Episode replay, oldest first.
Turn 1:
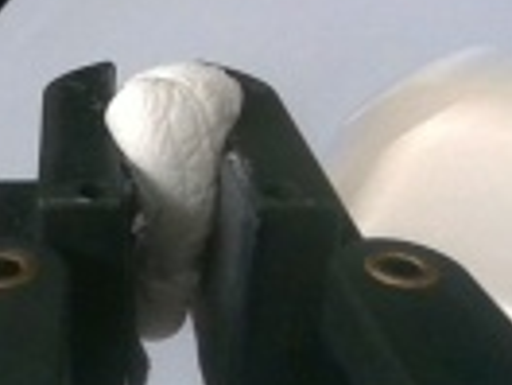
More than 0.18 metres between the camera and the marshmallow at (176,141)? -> no
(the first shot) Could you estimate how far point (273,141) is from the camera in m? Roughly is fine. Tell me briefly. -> Looks like 0.09 metres.
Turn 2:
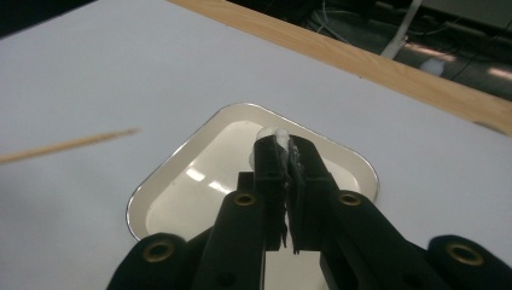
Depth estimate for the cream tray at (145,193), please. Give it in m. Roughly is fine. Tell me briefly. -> 0.19 metres or so.
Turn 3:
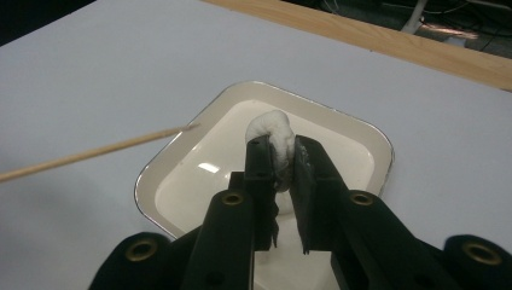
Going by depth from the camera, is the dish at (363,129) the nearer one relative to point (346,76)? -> yes
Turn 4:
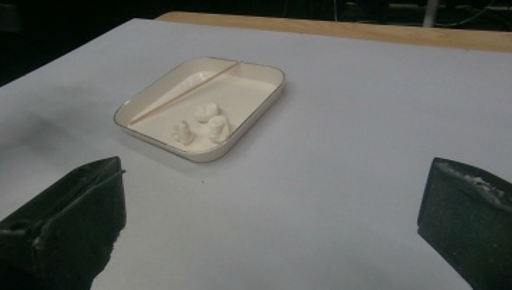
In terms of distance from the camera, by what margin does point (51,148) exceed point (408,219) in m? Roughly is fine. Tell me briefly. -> I'd say 0.12 metres.
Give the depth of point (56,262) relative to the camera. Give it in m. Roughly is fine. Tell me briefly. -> I'd say 0.06 metres.
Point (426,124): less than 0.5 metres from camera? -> yes
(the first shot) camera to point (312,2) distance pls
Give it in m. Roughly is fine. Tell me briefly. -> The depth is 0.40 metres.
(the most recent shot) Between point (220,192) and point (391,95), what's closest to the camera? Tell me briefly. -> The nearer one is point (220,192).
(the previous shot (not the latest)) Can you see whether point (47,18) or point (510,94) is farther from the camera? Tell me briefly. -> Farther: point (47,18)
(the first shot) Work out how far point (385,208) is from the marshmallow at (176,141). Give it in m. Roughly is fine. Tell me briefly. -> They're about 0.23 metres apart.
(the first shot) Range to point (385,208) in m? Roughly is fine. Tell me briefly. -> I'd estimate 0.31 metres.
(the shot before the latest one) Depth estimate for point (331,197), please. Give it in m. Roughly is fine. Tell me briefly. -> Looks like 0.07 metres.
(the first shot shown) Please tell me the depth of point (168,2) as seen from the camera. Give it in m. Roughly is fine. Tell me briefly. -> Maybe 0.45 metres.
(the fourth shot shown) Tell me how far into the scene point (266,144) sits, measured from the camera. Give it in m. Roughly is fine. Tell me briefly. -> Close to 0.27 metres.
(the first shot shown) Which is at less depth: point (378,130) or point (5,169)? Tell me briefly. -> The nearer one is point (378,130).
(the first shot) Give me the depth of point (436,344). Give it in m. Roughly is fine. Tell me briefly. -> The camera is 0.07 metres from point (436,344).
